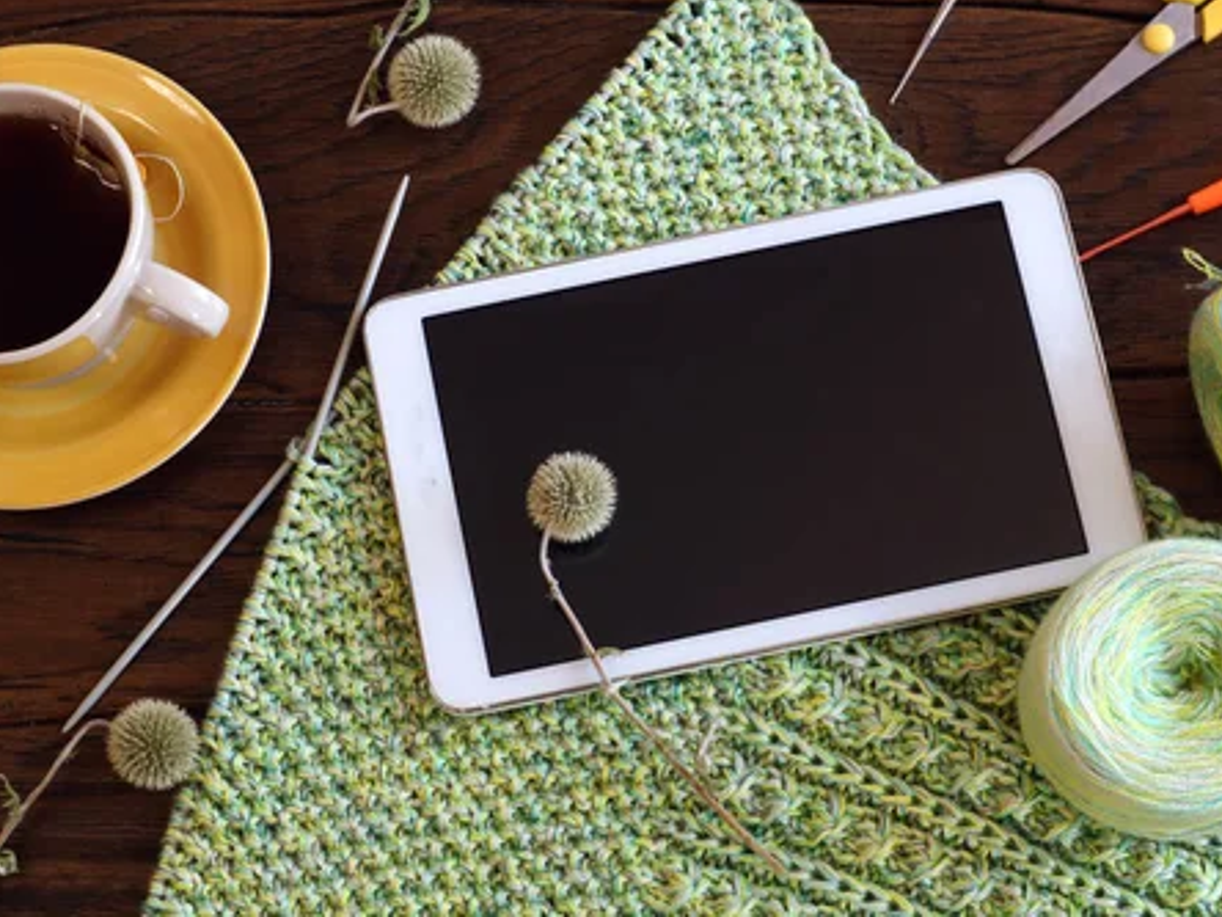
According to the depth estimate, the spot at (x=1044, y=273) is 76.5 centimeters from the camera.
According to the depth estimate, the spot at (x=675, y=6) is 78.5 centimeters from the camera.
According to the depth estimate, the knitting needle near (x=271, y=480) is 77.2 centimeters from the camera.
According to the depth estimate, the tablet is 76.4 centimeters from the camera.
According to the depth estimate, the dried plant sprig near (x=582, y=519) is 74.4 centimeters from the camera.
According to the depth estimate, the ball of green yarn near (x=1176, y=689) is 72.6 centimeters from the camera.
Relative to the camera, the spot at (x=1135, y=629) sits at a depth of 71.4 centimeters.
